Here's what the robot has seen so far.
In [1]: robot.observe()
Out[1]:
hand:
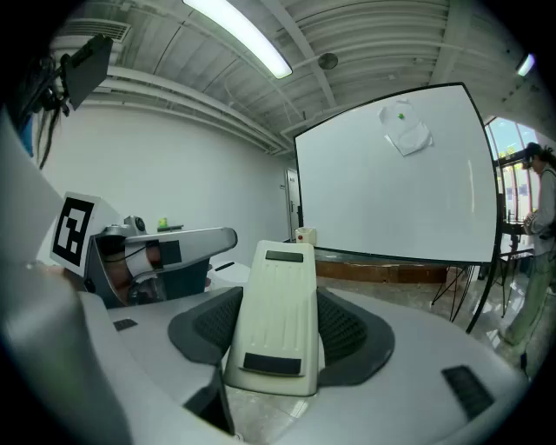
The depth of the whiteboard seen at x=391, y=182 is 0.54m.
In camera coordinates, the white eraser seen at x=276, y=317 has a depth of 0.07m.
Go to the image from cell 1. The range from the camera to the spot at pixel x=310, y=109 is 1.88m.
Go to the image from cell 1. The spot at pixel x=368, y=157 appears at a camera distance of 0.61m.
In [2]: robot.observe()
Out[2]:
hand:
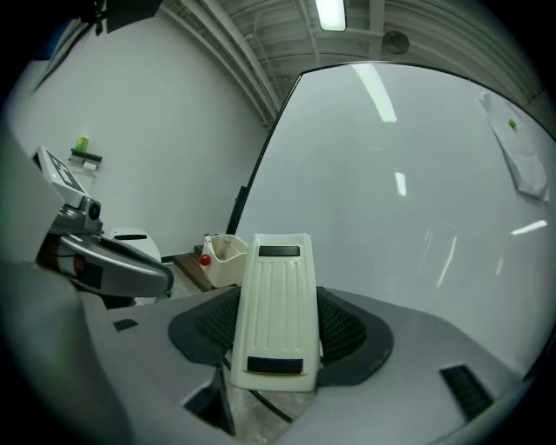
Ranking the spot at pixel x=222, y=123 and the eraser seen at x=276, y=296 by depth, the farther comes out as the spot at pixel x=222, y=123.
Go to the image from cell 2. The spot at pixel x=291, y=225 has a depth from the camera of 0.31m.
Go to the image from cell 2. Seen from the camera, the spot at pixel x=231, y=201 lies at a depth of 2.23m.
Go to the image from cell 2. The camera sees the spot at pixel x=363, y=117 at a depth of 0.24m.
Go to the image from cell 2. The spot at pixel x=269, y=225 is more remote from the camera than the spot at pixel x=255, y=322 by 0.28m.
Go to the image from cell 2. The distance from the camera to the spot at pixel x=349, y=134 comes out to 0.26m.
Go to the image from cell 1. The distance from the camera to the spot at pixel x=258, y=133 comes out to 2.16m.
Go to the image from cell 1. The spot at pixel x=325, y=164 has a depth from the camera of 0.81m.
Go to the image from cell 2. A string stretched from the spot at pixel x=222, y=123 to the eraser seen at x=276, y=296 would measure 2.15m.
